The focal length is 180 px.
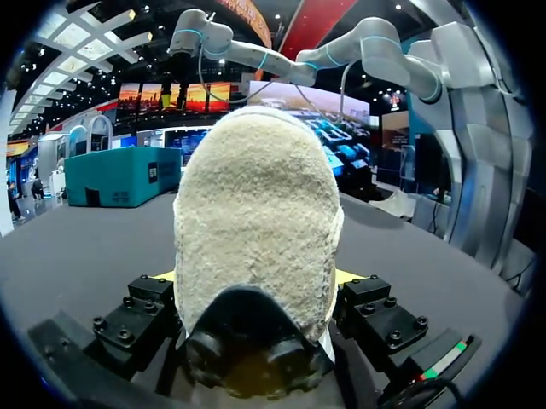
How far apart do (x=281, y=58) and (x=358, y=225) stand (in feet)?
2.15

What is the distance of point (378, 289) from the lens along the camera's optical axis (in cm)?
6.1

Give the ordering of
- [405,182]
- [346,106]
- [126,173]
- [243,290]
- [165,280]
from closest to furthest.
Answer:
[243,290] → [165,280] → [126,173] → [405,182] → [346,106]

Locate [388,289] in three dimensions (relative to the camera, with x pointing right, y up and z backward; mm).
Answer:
(55, -39, -62)

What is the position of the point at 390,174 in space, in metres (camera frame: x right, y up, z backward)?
(3.313, 0.808, -4.014)

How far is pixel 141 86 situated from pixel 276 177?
6387 millimetres

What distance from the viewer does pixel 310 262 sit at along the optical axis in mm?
54

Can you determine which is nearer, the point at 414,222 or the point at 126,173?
the point at 126,173

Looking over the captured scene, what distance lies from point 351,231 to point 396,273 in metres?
0.12

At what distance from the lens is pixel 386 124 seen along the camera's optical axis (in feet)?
12.87

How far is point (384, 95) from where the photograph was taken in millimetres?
3687

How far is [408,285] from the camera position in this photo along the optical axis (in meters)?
0.13

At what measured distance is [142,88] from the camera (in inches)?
144.33

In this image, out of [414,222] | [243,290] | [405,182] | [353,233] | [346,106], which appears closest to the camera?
[243,290]

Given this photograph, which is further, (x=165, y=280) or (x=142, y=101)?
(x=142, y=101)

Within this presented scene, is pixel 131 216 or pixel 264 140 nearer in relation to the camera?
pixel 264 140

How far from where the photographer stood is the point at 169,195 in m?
0.46

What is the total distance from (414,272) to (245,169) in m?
0.22

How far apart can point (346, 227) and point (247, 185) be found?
0.28 metres

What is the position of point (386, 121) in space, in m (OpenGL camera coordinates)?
(3.354, 2.327, -3.866)

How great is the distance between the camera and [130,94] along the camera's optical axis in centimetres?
357.5

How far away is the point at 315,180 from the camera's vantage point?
2.29 inches

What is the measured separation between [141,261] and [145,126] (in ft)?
18.98
